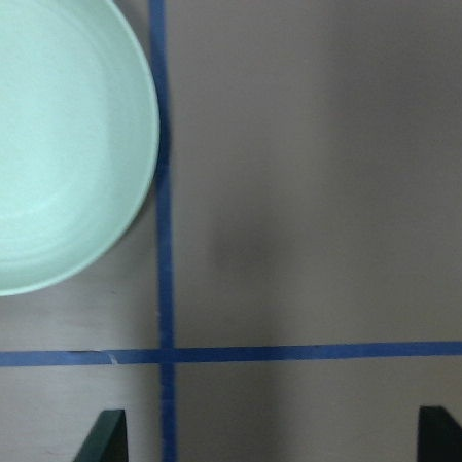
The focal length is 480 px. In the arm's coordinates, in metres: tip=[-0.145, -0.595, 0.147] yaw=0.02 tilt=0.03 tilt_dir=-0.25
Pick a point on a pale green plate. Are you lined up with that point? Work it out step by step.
Pale green plate: pixel (31, 95)
Going straight down, the gripper lands at: (245, 312)
Offset right in the image ≈ -0.126 m
Offset up in the image ≈ 0.136 m
Image right, in the arm's axes = (cos(yaw), sin(yaw)) = (cos(0.02), sin(0.02)) = (1.000, 0.020)
Image up, in the arm's axes = (-sin(yaw), cos(yaw)) = (-0.020, 1.000)
Move = offset right × image right + offset up × image up = -0.126 × (1.000, 0.020) + 0.136 × (-0.020, 1.000) = (-0.129, 0.133) m
New position = tip + move = (-0.145, -0.595) + (-0.129, 0.133) = (-0.274, -0.462) m
Length of the move = √((-0.129)² + 0.133²) = 0.185 m
Lined up (within 0.02 m)? 0.185 ≥ 0.02, so no
